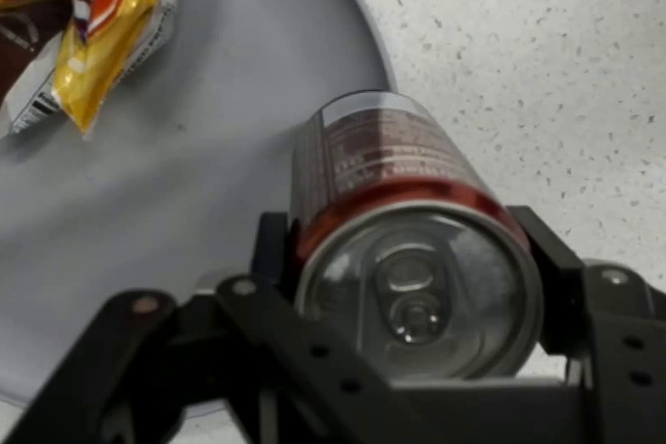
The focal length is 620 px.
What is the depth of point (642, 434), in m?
0.074
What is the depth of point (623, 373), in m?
0.085
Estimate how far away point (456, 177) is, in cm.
14.5
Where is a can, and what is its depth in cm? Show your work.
Pixel: (420, 276)
Edges: (296, 239), (522, 230)
Size in pixels = sqrt((522 - 296)**2 + (239 - 230)**2) = 226 px
Real size ~ 5.1 cm
Depth = focal length * real size / size in pixels = 620 * 5.1 / 226 = 14.0 cm
